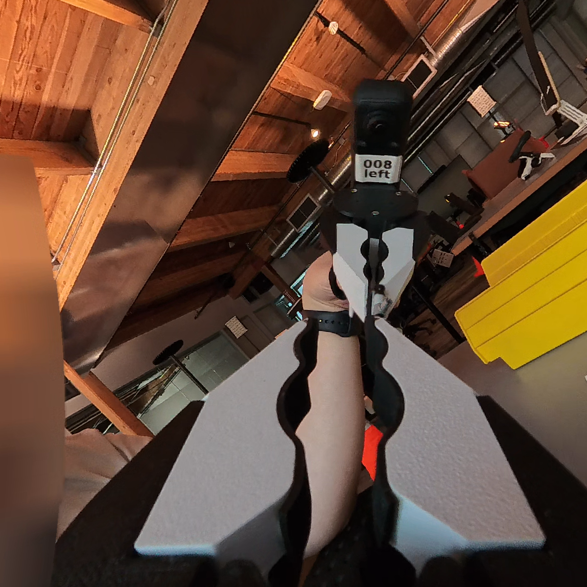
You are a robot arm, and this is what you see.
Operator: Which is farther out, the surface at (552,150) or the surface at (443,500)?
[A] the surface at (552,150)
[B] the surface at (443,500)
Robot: [A] the surface at (552,150)
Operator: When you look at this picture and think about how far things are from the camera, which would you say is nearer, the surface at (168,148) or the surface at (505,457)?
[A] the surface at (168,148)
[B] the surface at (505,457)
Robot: [B] the surface at (505,457)
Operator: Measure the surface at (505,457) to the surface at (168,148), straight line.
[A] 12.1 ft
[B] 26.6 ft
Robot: [A] 12.1 ft
